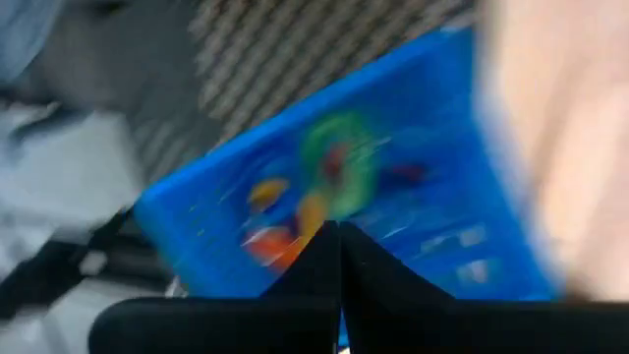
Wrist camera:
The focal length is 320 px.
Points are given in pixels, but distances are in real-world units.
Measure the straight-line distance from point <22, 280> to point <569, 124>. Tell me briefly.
Somewhere around 62.0 cm.

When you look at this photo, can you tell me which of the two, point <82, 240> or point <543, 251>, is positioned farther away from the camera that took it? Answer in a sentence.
It would be point <82, 240>.

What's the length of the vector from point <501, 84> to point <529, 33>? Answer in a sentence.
It's about 4.1 cm.

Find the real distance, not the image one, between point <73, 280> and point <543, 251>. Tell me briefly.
Estimated: 59.6 cm.

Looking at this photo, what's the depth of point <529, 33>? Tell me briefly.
25.2 cm, roughly.

